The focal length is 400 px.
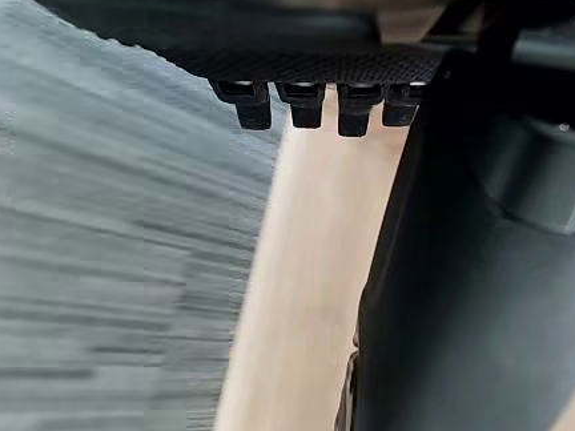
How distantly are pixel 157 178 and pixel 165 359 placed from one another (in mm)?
289

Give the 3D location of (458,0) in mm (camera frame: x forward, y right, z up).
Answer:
(42, 20, 25)

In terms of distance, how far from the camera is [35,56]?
22.19 inches

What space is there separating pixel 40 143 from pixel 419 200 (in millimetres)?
633

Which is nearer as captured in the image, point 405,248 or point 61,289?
point 405,248

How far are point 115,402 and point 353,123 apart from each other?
2.088 feet

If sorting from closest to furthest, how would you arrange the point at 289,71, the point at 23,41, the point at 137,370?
the point at 289,71
the point at 23,41
the point at 137,370

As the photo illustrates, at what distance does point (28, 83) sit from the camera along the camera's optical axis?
0.56 metres

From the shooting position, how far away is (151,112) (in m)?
0.65

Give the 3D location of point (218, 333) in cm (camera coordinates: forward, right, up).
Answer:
(72.1, -11.7, -20.4)

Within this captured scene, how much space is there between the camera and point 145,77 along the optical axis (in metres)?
0.64

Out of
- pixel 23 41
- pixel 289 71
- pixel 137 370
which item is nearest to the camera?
pixel 289 71

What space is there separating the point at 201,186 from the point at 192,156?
0.05 metres

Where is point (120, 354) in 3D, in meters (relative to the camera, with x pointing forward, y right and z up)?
(0.635, -0.246, -0.205)

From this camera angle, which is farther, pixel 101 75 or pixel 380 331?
pixel 101 75

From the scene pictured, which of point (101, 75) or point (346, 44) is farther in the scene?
point (101, 75)

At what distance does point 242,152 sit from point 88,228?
276 millimetres

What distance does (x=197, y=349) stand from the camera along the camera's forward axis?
2.301 feet

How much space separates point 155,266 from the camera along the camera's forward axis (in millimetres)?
658

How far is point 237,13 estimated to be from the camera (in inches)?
1.89

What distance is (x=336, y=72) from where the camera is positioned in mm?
67

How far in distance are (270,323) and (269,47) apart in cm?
68.3

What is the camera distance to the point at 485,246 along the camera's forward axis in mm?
44
